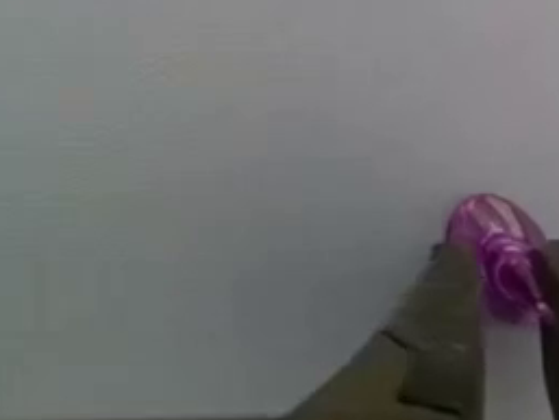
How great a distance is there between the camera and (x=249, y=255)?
10.7 centimetres

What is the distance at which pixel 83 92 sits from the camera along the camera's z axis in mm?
106

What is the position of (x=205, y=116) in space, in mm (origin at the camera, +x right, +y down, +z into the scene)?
(-10, -13, 105)

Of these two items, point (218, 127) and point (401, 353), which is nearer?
point (401, 353)

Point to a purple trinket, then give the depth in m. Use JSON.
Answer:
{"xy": [494, 246], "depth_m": 0.105}

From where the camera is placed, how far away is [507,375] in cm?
11.5

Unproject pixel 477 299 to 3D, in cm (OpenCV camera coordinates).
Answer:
(2.3, 1.0, 8.1)

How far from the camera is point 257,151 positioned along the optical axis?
10.6 cm

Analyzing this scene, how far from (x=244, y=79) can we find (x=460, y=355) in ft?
0.175

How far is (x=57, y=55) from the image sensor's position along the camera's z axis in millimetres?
105

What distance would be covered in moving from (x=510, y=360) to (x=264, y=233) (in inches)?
1.82

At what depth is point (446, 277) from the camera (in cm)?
8.9

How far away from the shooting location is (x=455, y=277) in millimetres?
89

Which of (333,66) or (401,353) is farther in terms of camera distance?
(333,66)

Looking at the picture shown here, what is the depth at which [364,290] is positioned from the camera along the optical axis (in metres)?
0.108

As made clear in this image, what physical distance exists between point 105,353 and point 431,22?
6.7 centimetres

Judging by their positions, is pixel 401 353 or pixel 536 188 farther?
pixel 536 188
